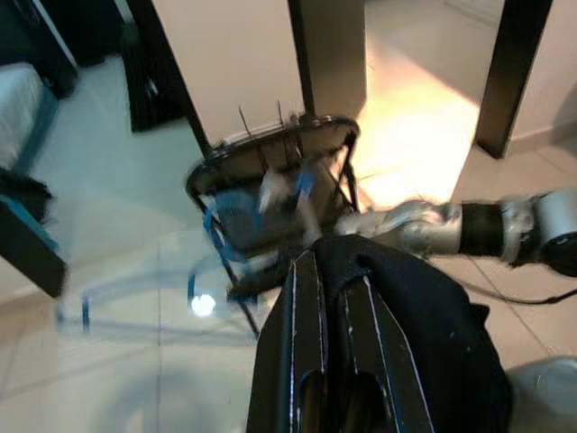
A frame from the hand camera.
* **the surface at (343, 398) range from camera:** 7.0 cm
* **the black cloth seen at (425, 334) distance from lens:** 9.6 cm
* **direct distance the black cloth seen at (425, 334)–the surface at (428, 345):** 0.3 cm
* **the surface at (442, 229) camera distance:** 33.9 cm
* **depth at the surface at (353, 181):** 96.4 cm
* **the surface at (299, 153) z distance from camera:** 86.3 cm
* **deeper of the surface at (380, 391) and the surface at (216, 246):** The surface at (216, 246)
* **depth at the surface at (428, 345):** 9.5 cm
